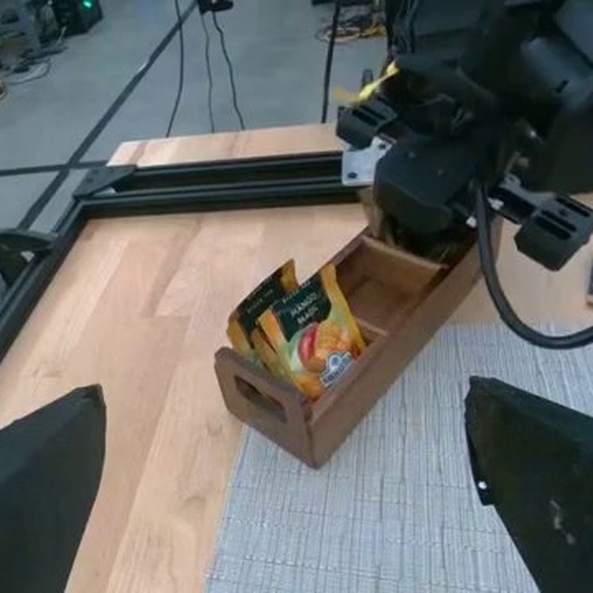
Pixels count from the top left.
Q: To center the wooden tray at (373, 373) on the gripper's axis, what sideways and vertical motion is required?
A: right by 78 mm; down by 101 mm
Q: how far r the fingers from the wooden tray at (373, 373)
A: 242 mm
